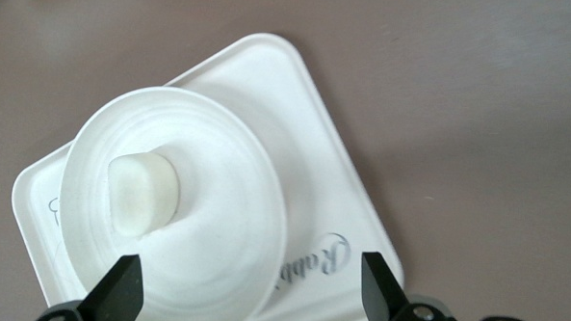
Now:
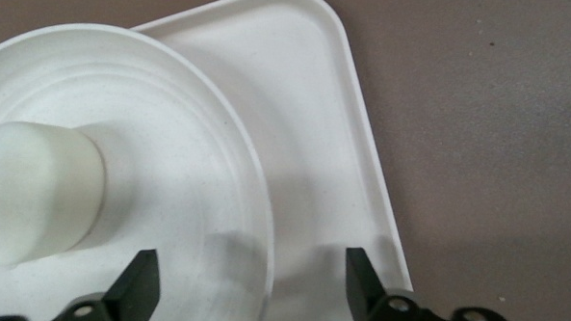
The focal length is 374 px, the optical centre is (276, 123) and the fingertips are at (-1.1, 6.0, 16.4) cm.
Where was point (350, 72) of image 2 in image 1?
[308, 81]
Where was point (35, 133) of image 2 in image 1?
[133, 160]
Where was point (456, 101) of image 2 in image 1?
[380, 81]
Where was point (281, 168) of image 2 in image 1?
[281, 147]
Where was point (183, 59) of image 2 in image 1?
[205, 97]
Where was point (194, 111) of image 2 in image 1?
[220, 125]
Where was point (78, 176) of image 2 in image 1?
[162, 179]
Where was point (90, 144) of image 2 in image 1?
[162, 158]
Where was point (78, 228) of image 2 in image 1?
[170, 210]
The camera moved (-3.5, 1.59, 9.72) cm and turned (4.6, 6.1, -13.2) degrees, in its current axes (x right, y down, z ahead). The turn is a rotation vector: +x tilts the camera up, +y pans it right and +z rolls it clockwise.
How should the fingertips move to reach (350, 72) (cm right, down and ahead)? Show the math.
Same point in image 1: (308, 81)
Lens distortion: small
Corrected for the turn = (308, 81) rotated by (-4.6, -6.1, 13.2) degrees = (274, 115)
Parallax in x = 274 - 350 = -76 px
Pixels from centre = 274 - 276 = -2 px
Depth = (focal length · move right - pixels from centre · move ahead) / parallax = (374 · (-3.5) - (-2) · 9.72) / (-76) = (-1309 - (-19.44)) / (-76) = -1289.56 / (-76) = 17.0 cm
Right of the camera = (x - centre x) · depth / focal length = (350 - 276) · 17.0 / 374 = 3.4 cm
Down from the camera = (y - centre y) · depth / focal length = (72 - 123) · 17.0 / 374 = -2.3 cm
From the fingertips = (right, down, depth) - fingertips = (3.4, -2.3, 17.0) - (-1.1, 6.0, 16.4) = (4.5, -8.3, 0.6) cm
If I closed now, would that point be between the fingertips? no
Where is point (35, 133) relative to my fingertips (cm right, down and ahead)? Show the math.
Same point in image 1: (133, 160)
Lens distortion: small
Corrected for the turn = (133, 160) rotated by (-4.6, -6.1, 13.2) degrees = (76, 152)
Parallax in x = 76 - 35 = 41 px
Pixels from centre = 76 - 276 = -200 px
Depth = (focal length · move right - pixels from centre · move ahead) / parallax = (374 · (-3.5) - (-200) · 9.72) / 41 = (-1309 - (-1944)) / 41 = 635 / 41 = 15.5 cm
Right of the camera ≈ -10.2 cm
Down from the camera ≈ 0.4 cm
From the fingertips = (right, down, depth) - fingertips = (-10.2, 0.4, 15.5) - (-1.1, 6.0, 16.4) = (-9.1, -5.6, -0.9) cm
If I closed now, would that point be between the fingertips? no
